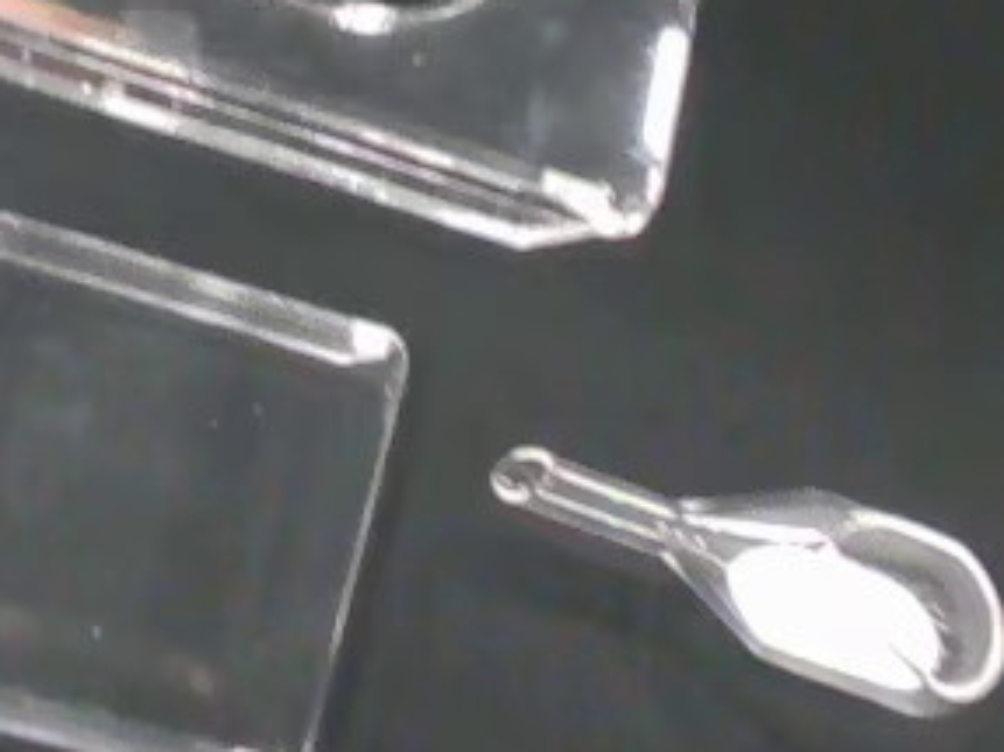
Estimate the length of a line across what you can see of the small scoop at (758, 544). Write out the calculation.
Physical size ≈ 2.8 cm
Edge pixels: (727, 627), (778, 493)
Size in pixels = √((778 − 727)² + (627 − 493)²) = 143 px
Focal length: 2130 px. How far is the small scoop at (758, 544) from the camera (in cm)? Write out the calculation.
Depth = focal length × physical size / size in pixels = 2130 × 2.8 / 143 = 41.7 cm
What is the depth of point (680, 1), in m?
0.24
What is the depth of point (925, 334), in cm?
46.8
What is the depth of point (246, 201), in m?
0.43
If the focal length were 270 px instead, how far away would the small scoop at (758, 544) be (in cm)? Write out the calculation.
Depth = focal length × physical size / size in pixels = 270 × 2.8 / 143 = 5.3 cm
